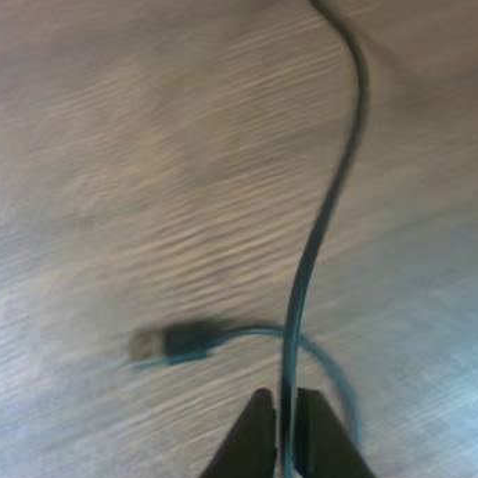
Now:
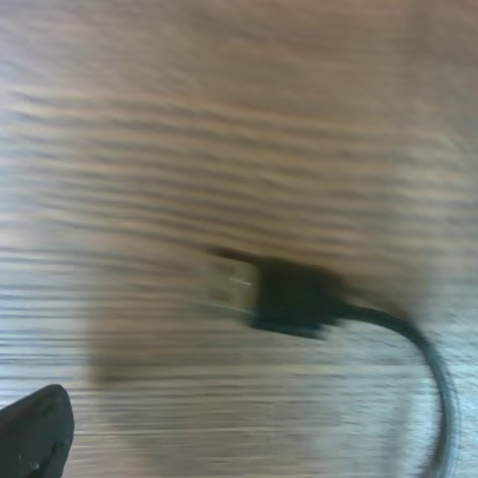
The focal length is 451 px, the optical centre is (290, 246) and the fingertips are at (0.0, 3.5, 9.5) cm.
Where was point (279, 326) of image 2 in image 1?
[180, 357]
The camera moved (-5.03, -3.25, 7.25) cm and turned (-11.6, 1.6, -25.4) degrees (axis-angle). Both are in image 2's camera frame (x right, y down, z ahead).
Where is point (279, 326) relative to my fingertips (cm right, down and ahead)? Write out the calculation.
In image 1: (180, 357)
Lens distortion: small
Corrected for the turn = (180, 357) rotated by (11.6, -1.6, 25.4) degrees = (152, 207)
Disparity in x = 152 - 279 = -127 px
Pixels from centre = 152 - 290 = -138 px
Depth = (focal length · move right - pixels from centre · move ahead) / disparity = (451 · (-5.03) - (-138) · 7.25) / (-127) = (-2268.53 - (-1000.5)) / (-127) = -1268.03 / (-127) = 10.0 cm
Right of the camera = (x - centre x) · depth / focal length = (279 - 290) · 10.0 / 451 = -0.2 cm
Down from the camera = (y - centre y) · depth / focal length = (326 - 246) · 10.0 / 451 = 1.8 cm
From the fingertips = (right, down, depth) - fingertips = (-0.2, 1.8, 10.0) - (0.0, 3.5, 9.5) = (-0.2, -1.7, 0.5) cm
Between the fingers? maybe
